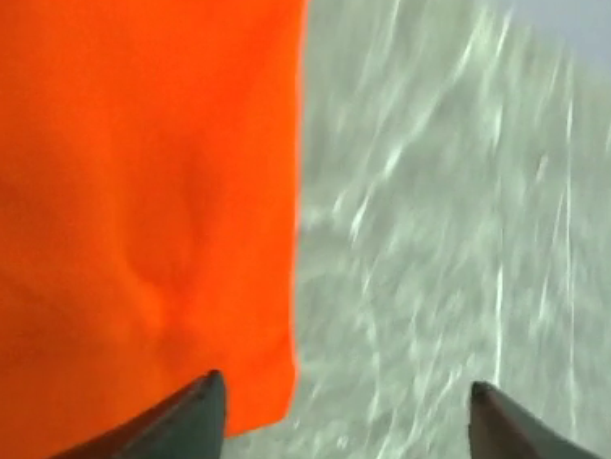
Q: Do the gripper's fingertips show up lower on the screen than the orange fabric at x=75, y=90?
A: Yes.
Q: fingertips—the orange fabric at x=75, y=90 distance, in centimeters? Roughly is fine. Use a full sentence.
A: The gap between the jaw tips and the orange fabric at x=75, y=90 is about 15 centimeters.
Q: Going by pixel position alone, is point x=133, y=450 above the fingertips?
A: No.
